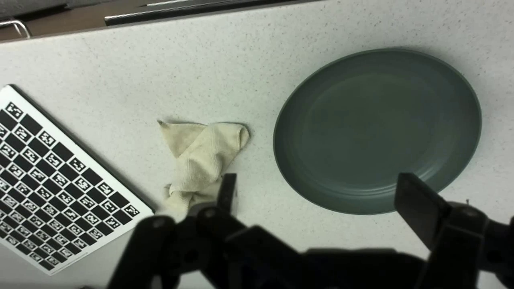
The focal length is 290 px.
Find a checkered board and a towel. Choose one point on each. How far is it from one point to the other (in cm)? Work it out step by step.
Checkered board: pixel (60, 180), depth ≈ 52.4 cm
Towel: pixel (202, 161), depth ≈ 43.0 cm
Gap across the image ≈ 27.3 cm
Depth gap = 52.4 - 43.0 = 9.4 cm
Total distance = √(gap across the image² + depth gap²) = √(27.3² + 9.4²) = 28.9 cm
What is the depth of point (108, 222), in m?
0.568
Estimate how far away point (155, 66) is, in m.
0.396
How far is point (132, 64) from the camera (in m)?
0.398
